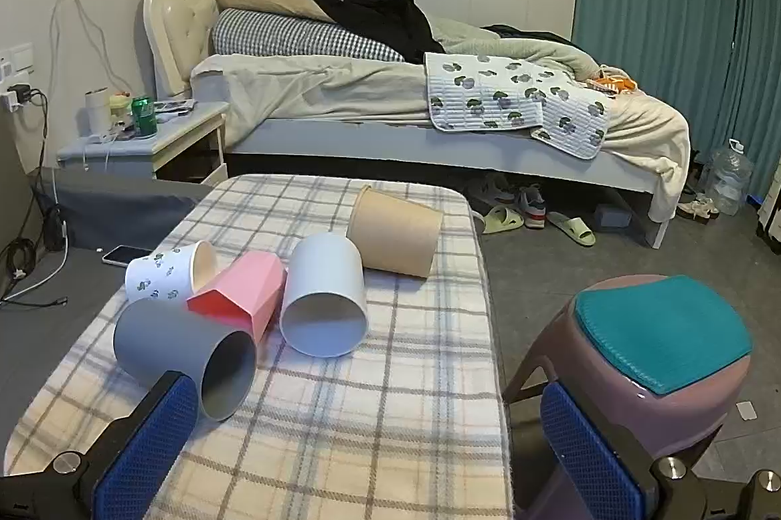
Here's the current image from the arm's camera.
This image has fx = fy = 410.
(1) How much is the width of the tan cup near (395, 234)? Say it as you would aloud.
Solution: nine centimetres
